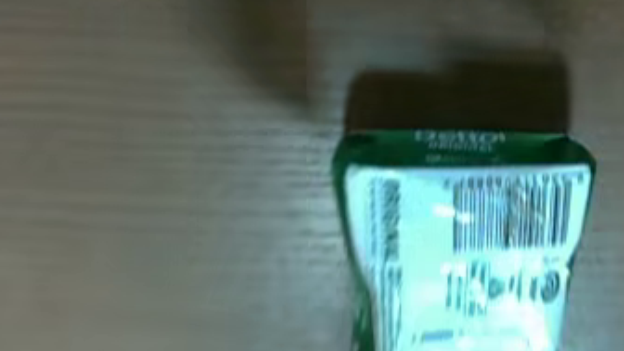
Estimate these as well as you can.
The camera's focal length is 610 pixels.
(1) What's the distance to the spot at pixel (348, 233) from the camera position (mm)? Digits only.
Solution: 130
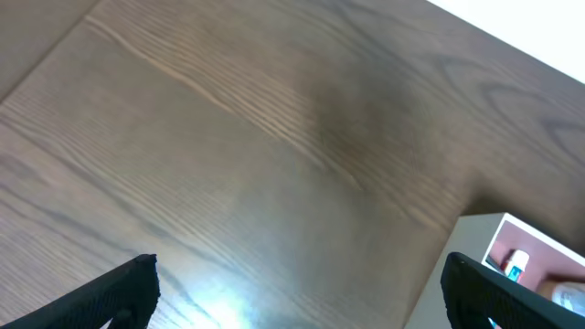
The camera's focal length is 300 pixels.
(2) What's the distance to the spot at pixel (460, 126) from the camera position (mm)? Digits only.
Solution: 456
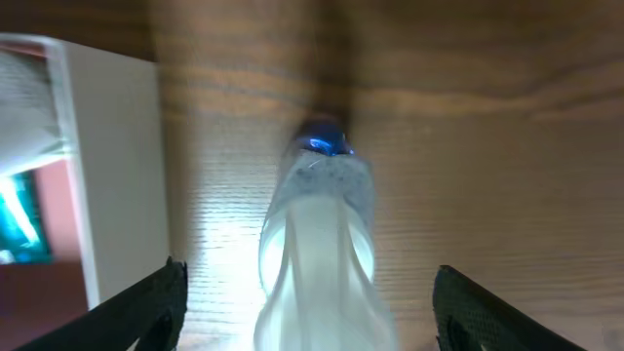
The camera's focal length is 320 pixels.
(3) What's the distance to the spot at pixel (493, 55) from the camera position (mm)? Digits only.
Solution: 218
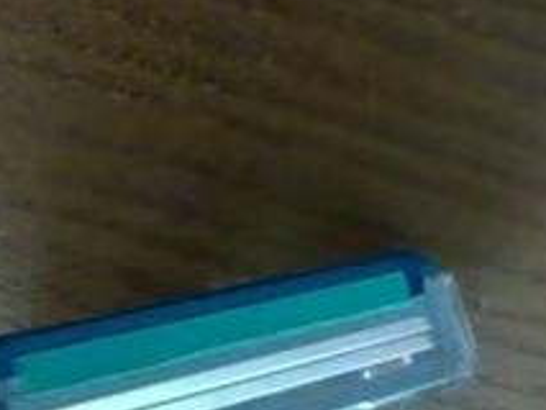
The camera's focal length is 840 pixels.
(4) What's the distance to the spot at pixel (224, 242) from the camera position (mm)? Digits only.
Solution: 74
